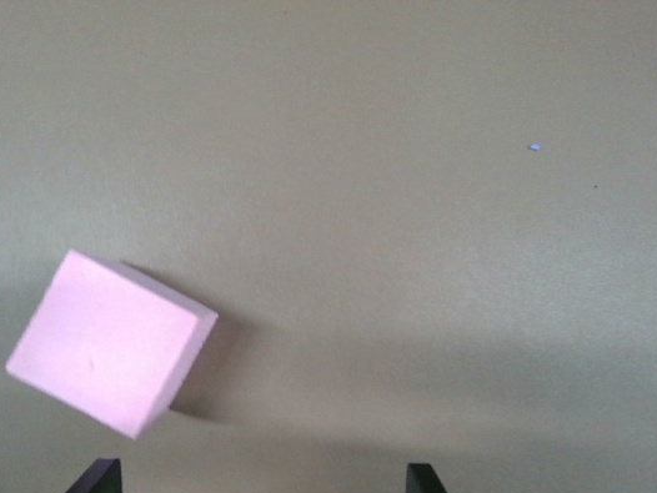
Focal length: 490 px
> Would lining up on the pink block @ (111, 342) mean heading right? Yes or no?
no
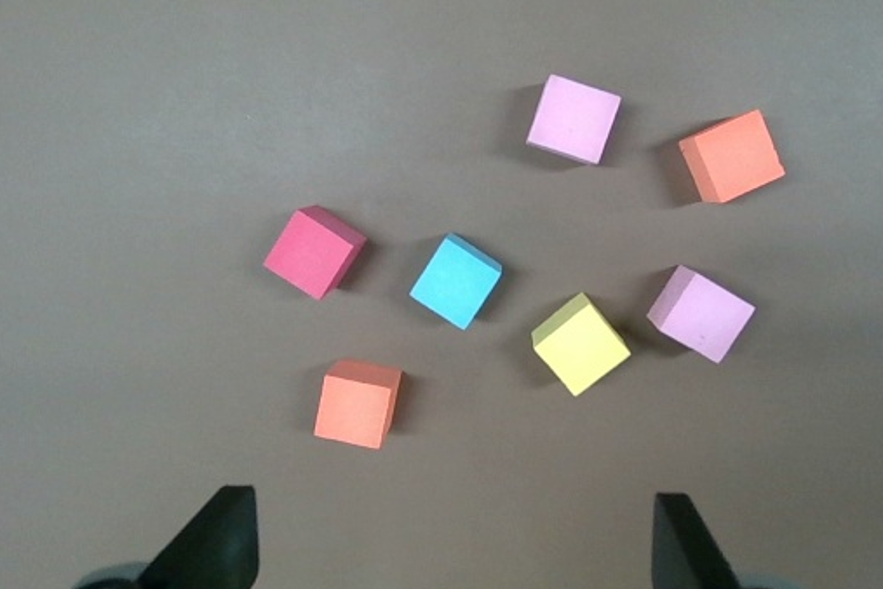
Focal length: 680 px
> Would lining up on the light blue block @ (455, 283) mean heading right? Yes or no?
no
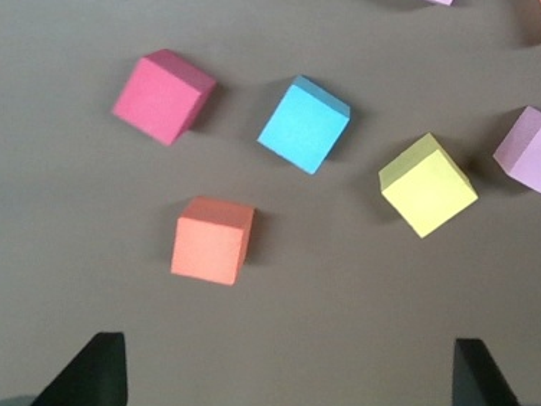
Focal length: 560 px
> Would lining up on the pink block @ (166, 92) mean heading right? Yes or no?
no
